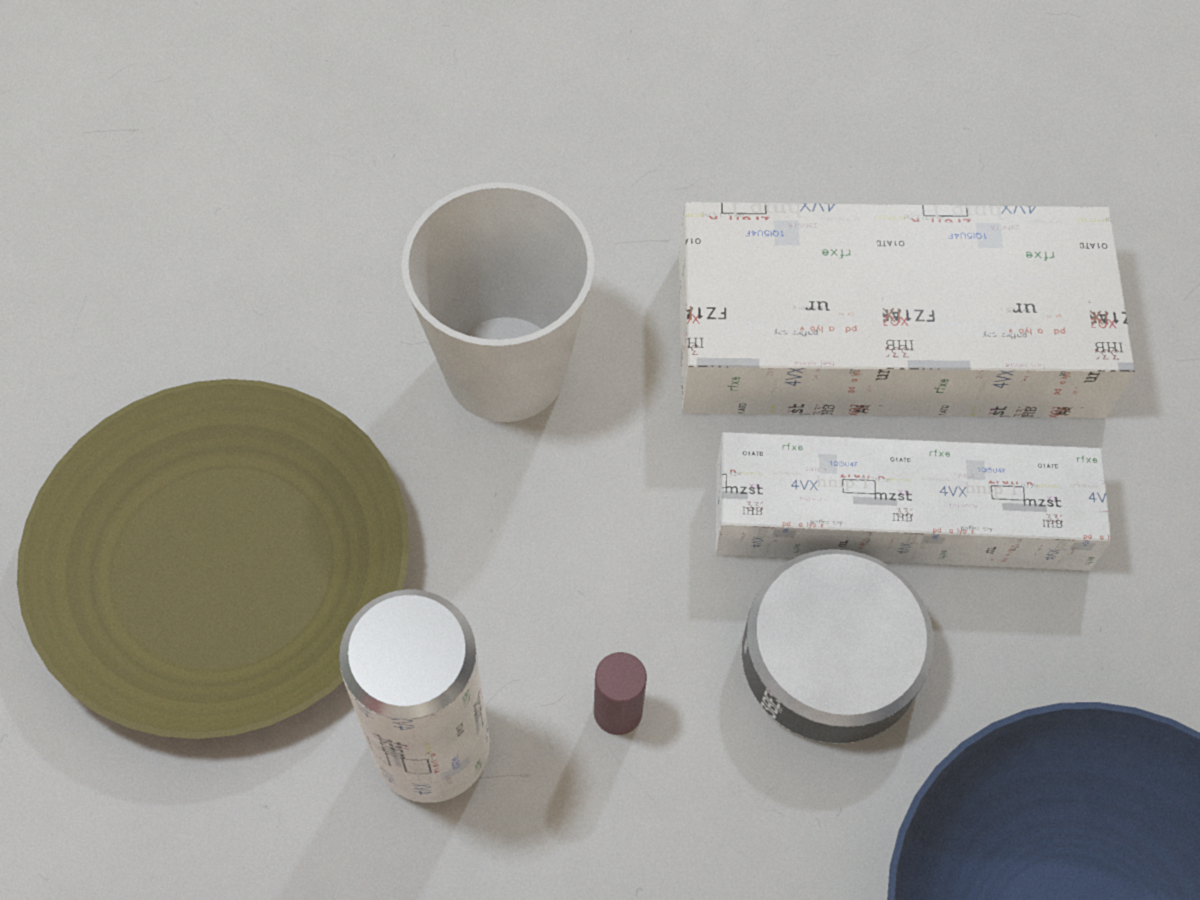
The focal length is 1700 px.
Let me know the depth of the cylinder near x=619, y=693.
73.6 cm
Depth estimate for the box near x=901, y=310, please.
82.5 cm
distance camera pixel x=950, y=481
79.9 cm
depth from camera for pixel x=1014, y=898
74.6 cm
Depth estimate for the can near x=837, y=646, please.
76.4 cm
